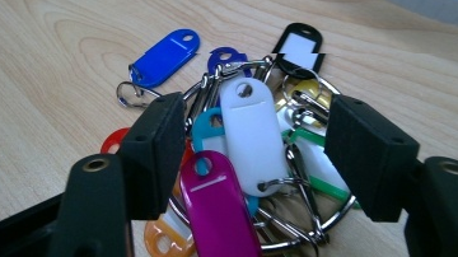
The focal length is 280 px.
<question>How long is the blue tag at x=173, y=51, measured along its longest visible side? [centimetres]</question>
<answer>4.6 cm</answer>
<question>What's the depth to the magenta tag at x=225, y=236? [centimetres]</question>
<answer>9.2 cm</answer>
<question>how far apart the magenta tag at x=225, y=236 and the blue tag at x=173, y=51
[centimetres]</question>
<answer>10.4 cm</answer>
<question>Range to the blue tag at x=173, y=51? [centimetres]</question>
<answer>15.7 cm</answer>
